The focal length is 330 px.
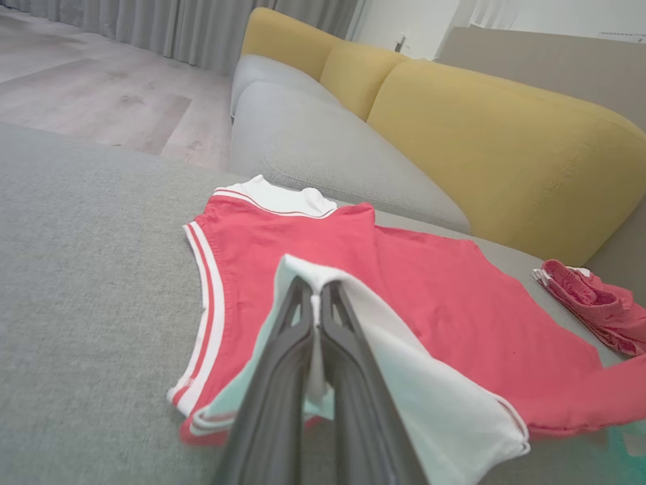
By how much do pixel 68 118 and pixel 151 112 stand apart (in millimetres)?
447

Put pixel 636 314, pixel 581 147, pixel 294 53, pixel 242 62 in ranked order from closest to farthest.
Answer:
pixel 636 314, pixel 581 147, pixel 242 62, pixel 294 53

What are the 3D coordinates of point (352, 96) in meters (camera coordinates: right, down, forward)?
(0.164, -0.806, 1.850)

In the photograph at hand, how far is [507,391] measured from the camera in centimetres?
25.5

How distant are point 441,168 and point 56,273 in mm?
1035

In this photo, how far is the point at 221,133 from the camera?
176.0 centimetres

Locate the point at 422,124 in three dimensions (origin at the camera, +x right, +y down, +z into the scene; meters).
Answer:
(0.358, -0.427, 1.211)

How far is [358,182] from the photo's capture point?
0.703 metres

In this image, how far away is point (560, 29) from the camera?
1416 mm

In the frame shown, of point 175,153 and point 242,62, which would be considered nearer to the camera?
point 175,153

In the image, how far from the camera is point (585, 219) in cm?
76.4

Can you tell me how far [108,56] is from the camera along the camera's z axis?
7.644ft

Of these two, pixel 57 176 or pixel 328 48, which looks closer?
pixel 57 176

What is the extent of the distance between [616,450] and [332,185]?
0.547 metres

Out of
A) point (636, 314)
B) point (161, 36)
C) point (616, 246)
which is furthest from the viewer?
point (161, 36)

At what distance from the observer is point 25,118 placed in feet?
3.739

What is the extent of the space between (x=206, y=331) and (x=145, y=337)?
0.035 m

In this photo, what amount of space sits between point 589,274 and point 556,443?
12.94 inches

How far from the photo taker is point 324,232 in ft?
1.120

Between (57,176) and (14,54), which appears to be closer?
(57,176)

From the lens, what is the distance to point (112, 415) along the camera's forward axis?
0.151 meters

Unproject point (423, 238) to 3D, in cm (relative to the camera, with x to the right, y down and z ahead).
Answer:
(13.5, -0.6, 44.6)

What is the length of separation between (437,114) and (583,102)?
1.418 ft
